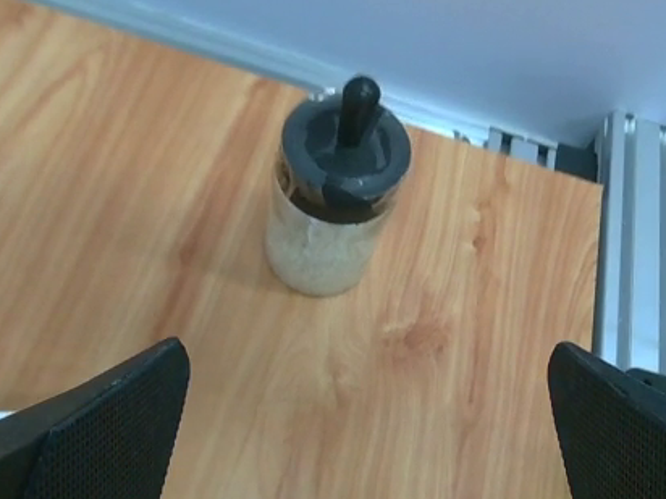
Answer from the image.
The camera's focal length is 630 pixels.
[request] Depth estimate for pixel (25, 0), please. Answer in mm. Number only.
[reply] 447
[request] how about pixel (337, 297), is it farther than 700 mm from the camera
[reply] Nope.
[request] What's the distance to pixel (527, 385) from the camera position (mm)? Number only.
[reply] 371
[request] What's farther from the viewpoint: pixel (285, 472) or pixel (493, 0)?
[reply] pixel (493, 0)
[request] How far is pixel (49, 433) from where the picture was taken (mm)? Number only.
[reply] 94
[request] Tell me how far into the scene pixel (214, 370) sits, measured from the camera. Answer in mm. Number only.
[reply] 348
